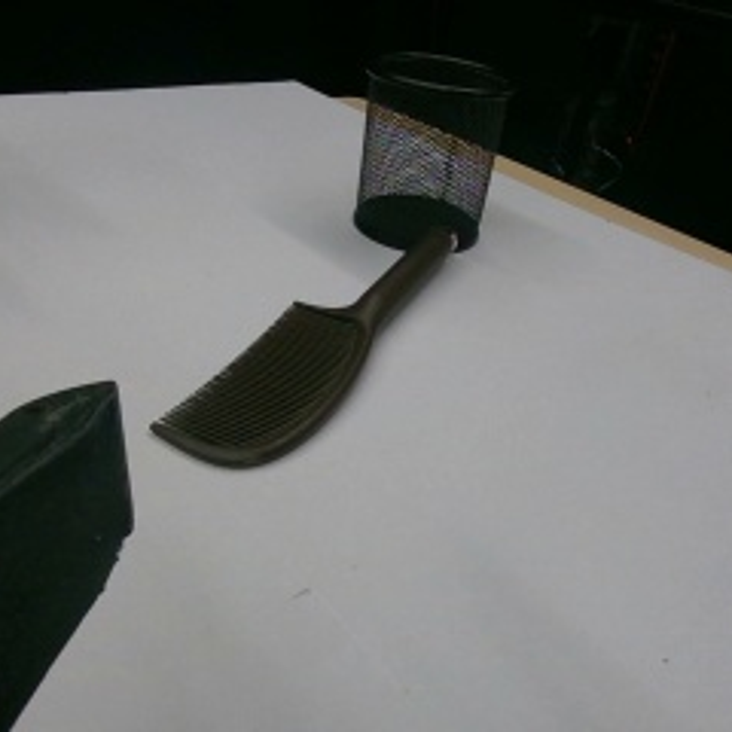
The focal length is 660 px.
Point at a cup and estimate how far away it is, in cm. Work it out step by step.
Location: (434, 96)
Opposite edges: (365, 146), (492, 159)
Apparent span = √((492 - 365)² + (159 - 146)²) = 128 px
Physical span ≈ 7.5 cm
Distance = focal length × physical span / apparent span = 660 × 7.5 / 128 = 38.7 cm
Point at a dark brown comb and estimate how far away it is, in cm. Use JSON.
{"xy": [260, 407], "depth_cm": 26.0}
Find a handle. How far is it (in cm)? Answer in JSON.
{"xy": [422, 260], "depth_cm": 35.9}
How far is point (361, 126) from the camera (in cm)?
60.6
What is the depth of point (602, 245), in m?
0.455
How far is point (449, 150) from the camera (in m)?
0.370
